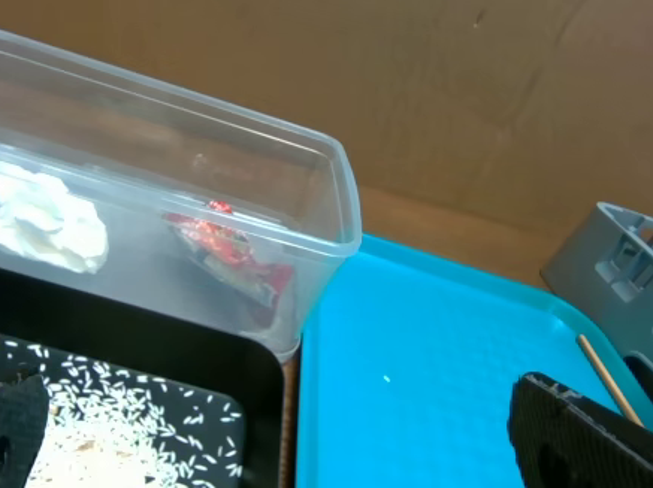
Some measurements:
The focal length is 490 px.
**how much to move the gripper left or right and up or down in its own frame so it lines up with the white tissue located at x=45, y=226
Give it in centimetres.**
13.4 cm left; 5.2 cm down.

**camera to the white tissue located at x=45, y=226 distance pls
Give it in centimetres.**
27.5 cm.

